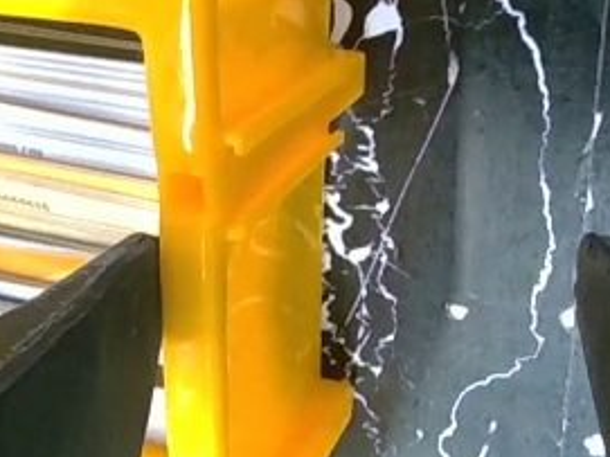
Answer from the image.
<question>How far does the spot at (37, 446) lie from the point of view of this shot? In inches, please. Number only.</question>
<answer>4</answer>
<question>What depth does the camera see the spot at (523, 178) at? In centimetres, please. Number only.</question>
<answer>20</answer>
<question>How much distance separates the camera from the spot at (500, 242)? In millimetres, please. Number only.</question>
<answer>206</answer>
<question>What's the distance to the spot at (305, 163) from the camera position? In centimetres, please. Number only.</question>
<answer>17</answer>
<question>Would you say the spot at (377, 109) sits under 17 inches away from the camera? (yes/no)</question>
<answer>Yes.</answer>
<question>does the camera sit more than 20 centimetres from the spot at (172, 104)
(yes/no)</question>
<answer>No.</answer>
